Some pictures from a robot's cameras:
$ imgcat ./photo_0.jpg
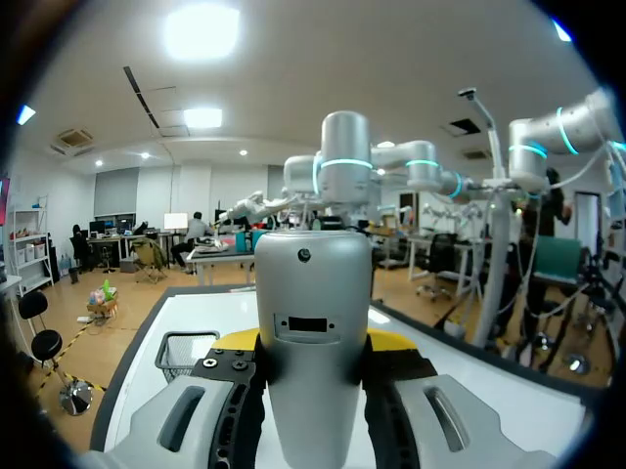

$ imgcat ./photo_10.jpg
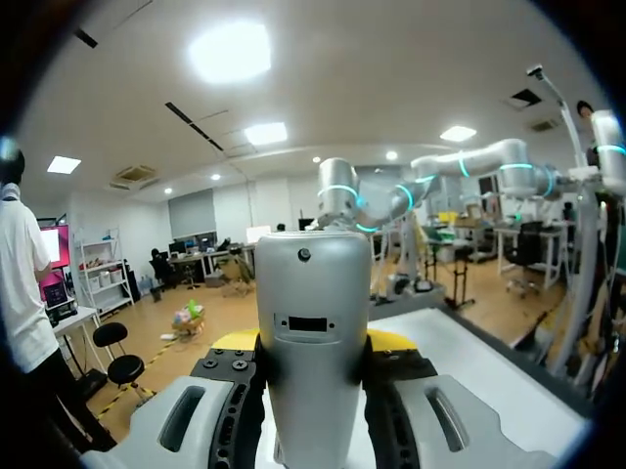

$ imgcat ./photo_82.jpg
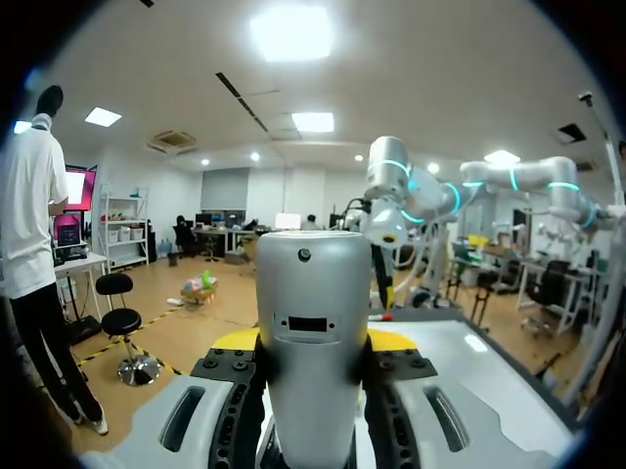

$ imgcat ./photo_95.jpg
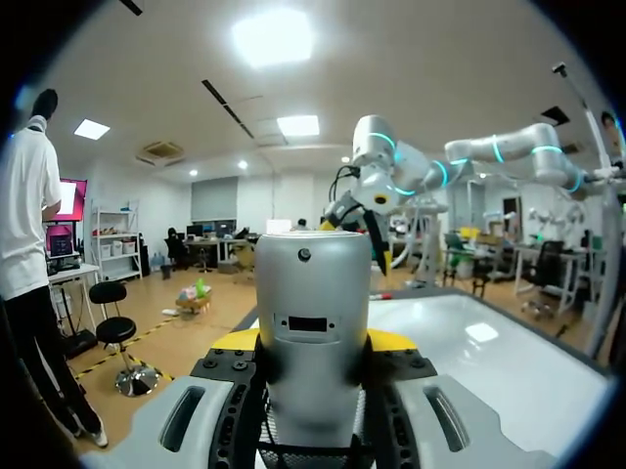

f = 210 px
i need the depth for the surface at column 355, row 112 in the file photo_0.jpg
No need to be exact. 2.6 m
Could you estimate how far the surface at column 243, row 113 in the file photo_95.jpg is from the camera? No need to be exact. 2.4 m
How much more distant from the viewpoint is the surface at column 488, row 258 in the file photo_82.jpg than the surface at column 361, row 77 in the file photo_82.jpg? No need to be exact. 1.4 m
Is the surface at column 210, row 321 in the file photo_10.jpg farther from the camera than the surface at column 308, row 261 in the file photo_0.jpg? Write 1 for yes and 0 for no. 1
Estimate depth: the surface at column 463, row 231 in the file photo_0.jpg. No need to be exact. 2.7 m
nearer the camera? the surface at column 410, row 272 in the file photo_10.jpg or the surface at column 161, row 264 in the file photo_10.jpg the surface at column 410, row 272 in the file photo_10.jpg
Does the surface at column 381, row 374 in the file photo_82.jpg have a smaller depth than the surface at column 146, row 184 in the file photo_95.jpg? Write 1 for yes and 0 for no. 1
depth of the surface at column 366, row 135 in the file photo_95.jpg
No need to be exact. 0.4 m
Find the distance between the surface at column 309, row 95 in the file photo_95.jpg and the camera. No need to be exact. 2.1 m
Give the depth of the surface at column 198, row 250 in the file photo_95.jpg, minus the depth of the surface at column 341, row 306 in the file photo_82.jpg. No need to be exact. 4.6 m
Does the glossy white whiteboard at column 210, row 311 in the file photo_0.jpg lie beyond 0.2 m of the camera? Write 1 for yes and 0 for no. 1
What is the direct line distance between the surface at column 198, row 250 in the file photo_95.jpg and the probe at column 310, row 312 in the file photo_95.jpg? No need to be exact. 5.6 m
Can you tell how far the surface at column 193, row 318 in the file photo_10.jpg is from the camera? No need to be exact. 2.1 m
